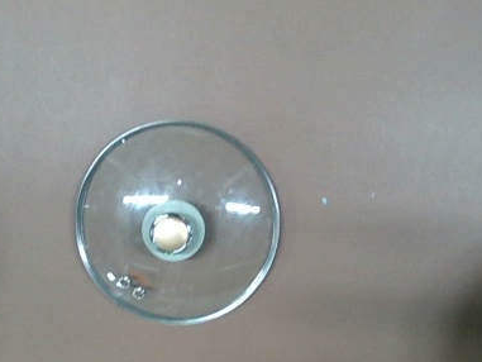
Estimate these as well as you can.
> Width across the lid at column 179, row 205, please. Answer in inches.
9.4
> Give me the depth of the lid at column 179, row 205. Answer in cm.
54.5
